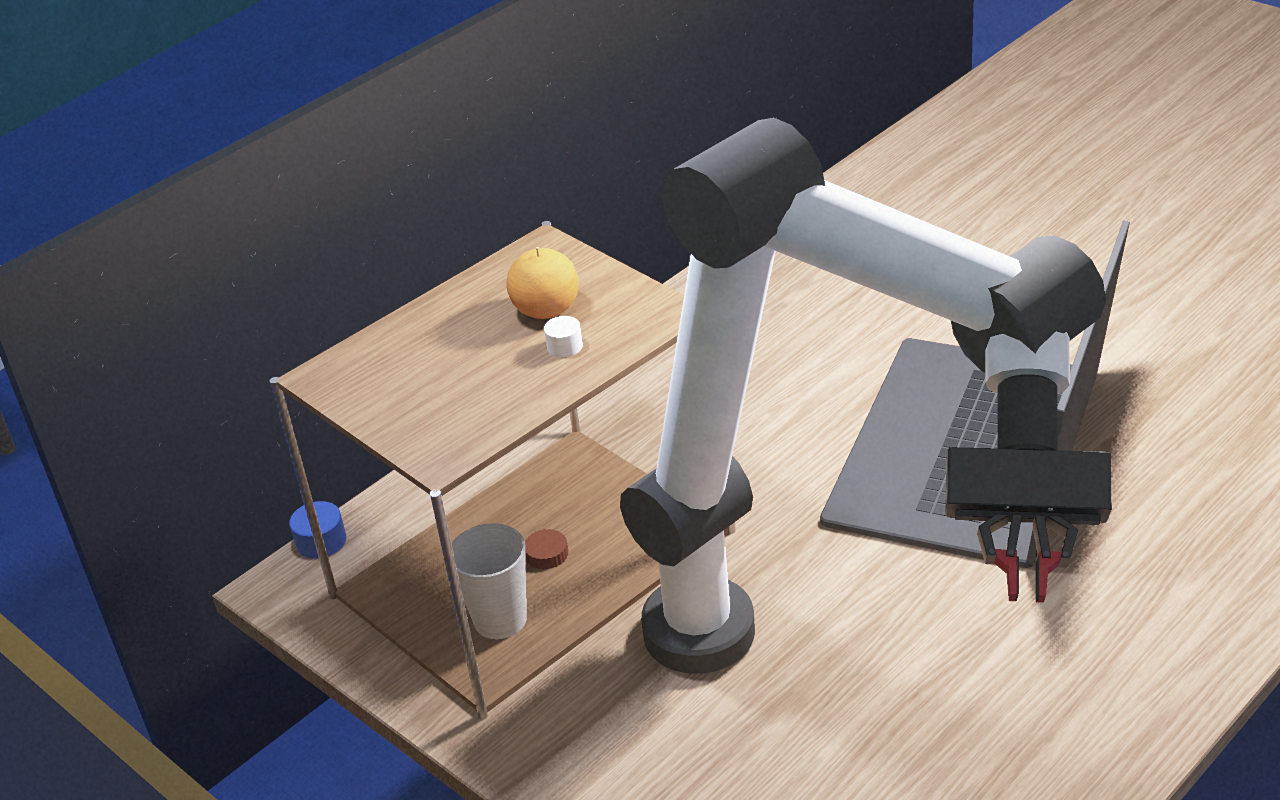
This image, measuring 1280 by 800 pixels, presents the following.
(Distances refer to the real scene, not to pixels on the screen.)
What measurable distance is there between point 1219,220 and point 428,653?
48.51 inches

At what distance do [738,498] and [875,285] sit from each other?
350mm

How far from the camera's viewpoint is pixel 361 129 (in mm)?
2296

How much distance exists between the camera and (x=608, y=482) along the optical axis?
206.6cm

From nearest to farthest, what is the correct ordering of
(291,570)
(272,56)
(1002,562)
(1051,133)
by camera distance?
(1002,562), (291,570), (1051,133), (272,56)

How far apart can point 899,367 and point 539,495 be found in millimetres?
475

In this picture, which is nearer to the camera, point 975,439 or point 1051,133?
point 975,439

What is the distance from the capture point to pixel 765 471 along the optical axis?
2.069 m

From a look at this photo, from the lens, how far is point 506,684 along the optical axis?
1.833 metres

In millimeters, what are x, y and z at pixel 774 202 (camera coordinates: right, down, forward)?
(106, -156, 1405)

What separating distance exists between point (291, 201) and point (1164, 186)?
1187 mm

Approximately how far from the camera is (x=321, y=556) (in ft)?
6.320

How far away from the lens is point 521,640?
1.880 m

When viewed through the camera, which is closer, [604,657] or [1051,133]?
[604,657]

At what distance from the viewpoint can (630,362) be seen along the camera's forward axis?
5.748 feet

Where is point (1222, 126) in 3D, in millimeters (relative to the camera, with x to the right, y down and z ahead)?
(842, -395, 2570)

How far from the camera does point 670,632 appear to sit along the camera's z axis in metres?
1.833
